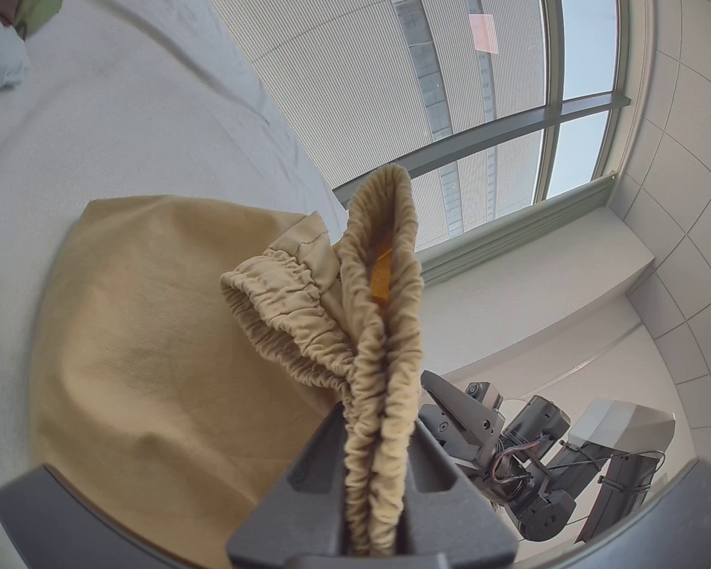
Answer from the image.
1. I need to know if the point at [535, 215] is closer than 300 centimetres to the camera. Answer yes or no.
Yes
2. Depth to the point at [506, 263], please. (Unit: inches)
About 74.2 inches from the camera.
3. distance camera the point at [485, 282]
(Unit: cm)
About 190.7 centimetres.
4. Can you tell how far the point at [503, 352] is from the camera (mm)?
Roughly 1762 millimetres from the viewpoint.
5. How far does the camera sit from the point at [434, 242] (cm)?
186.9 centimetres from the camera.
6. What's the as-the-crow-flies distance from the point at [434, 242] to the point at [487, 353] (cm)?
It comes to 100.7 centimetres.
